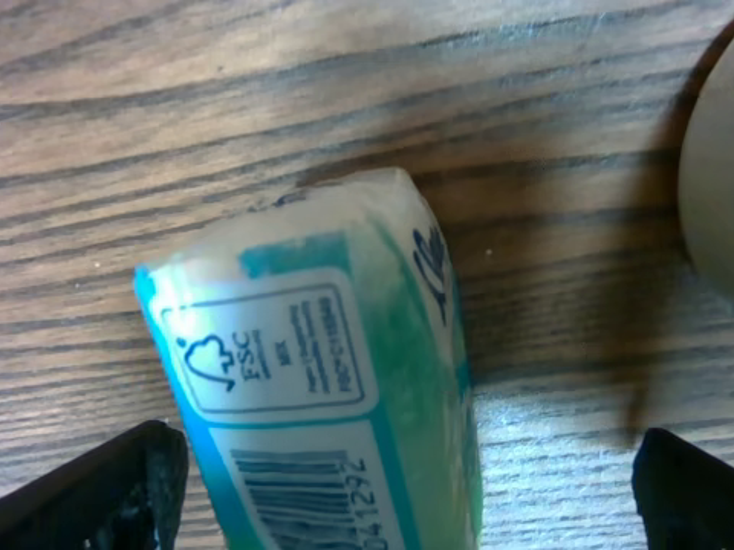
**Question:** Is the barcode seen at (303,495) at a distance of at most 21 mm from the gripper's fingertips, in a straight line? Format: JSON
**Answer:** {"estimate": false}

**Question:** in the photo, does the green wipes pack seen at (303,315) have to go down or up to get to the barcode seen at (303,495)? Format: JSON
**Answer:** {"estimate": "down"}

